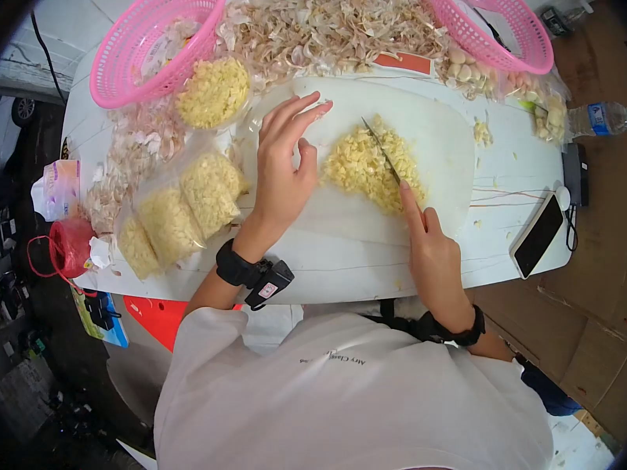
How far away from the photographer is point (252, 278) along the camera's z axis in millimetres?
290

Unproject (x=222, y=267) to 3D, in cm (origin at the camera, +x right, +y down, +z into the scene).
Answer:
(-10.4, 3.7, 26.0)

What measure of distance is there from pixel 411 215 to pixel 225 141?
25.5 centimetres

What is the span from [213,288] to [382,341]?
0.218m

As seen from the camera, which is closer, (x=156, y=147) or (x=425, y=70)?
(x=425, y=70)

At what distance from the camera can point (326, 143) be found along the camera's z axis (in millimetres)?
289

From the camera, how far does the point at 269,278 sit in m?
0.283

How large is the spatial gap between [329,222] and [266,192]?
0.101m

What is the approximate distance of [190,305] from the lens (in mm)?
293

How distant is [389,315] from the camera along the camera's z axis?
1.166 ft

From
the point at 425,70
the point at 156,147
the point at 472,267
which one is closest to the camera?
the point at 425,70

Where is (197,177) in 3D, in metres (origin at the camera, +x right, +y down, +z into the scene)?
(-0.142, -0.070, 0.263)

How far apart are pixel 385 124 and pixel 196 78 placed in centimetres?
24.9

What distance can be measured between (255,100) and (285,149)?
13.6cm

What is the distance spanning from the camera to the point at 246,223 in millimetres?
269

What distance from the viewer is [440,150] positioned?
0.285m

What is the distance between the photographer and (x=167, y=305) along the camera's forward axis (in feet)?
1.927

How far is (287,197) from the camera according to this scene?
0.773 ft

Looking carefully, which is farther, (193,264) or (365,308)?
(365,308)

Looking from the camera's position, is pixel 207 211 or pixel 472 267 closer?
pixel 207 211

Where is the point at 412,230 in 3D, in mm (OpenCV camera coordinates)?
(108, -5, 249)

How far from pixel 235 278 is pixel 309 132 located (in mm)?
200

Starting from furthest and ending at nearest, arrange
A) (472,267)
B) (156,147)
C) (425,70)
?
(472,267) → (156,147) → (425,70)
